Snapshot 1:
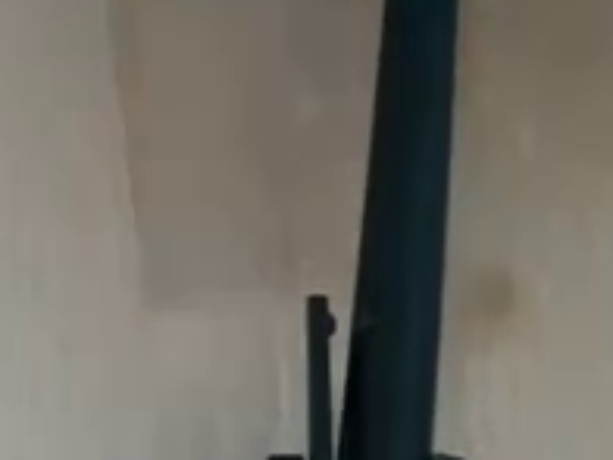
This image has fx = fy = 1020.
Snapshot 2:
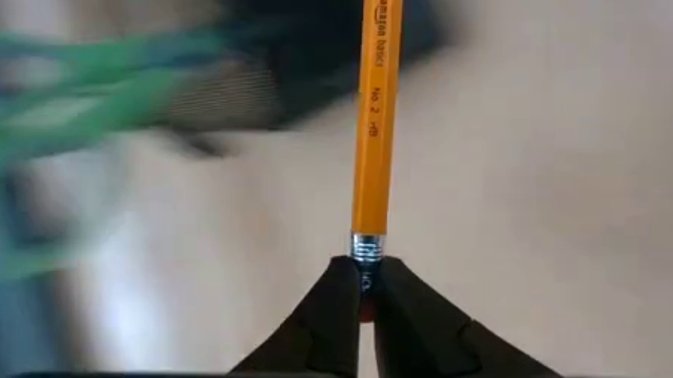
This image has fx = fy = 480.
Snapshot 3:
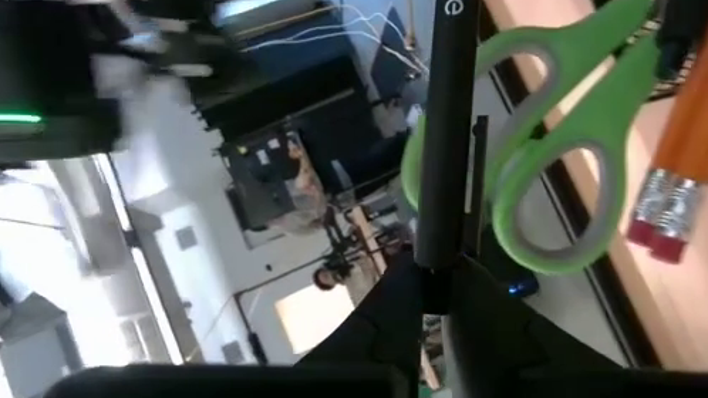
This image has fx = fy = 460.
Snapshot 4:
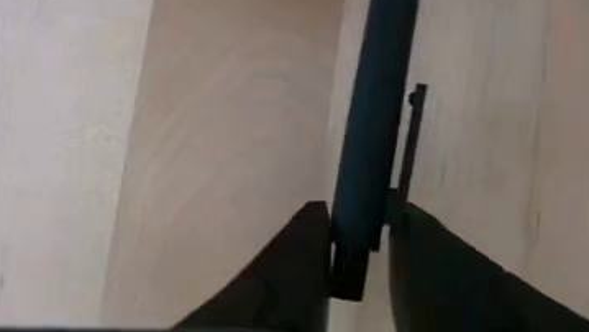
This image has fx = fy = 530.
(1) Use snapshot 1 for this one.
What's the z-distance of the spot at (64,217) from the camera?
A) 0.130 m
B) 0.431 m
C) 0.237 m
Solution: A
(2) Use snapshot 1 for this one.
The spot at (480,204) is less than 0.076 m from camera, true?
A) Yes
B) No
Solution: B
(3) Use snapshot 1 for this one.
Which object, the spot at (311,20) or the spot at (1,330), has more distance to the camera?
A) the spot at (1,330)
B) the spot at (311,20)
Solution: B
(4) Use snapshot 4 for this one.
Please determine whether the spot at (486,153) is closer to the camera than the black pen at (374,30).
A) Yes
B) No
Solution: B
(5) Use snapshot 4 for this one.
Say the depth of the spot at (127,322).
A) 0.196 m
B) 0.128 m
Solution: B
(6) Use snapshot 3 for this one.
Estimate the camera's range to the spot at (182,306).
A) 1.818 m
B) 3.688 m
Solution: B
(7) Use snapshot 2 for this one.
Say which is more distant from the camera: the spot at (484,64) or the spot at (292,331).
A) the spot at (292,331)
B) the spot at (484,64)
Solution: B
